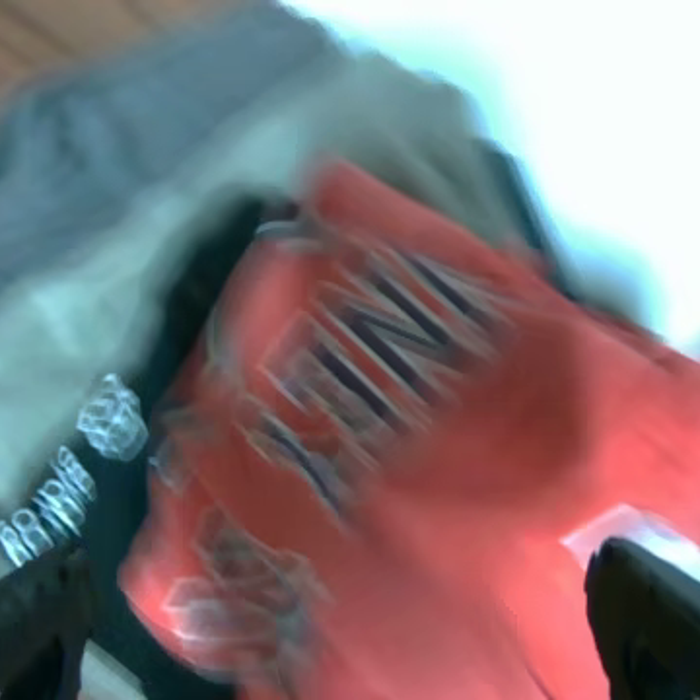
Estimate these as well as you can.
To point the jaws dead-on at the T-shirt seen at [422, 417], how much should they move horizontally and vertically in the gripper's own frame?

1.0 inches to the right; 1.3 inches down.

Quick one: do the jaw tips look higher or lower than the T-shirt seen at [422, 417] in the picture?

Lower.

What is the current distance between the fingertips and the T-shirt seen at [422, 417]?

4.2 inches.

